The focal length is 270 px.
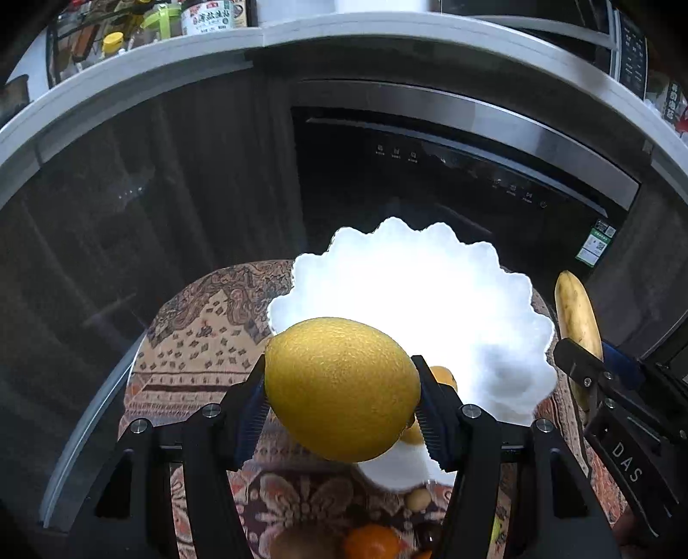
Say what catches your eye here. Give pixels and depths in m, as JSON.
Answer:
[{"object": "large yellow citrus", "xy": [341, 389], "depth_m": 0.075}]

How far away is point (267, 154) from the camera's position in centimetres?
45.7

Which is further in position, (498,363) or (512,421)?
(498,363)

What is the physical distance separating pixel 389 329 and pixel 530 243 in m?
0.294

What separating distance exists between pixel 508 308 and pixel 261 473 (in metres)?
0.312

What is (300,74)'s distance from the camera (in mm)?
331

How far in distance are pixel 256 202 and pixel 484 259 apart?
42.4cm

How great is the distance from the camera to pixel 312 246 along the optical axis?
0.643 m

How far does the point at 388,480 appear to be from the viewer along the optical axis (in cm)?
14.7

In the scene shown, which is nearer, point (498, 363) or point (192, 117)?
point (498, 363)

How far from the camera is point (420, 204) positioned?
42.3cm

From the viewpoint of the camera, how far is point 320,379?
0.254 feet

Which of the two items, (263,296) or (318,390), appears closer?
(318,390)

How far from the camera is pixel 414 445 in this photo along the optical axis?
0.633ft

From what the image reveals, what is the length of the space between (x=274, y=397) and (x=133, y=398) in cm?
28.4

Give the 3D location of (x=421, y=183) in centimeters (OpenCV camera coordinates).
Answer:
(13.2, -17.6, 39.2)

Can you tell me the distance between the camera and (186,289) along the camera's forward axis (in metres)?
0.338

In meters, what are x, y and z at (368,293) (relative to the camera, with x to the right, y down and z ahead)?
(0.032, 0.002, 0.300)
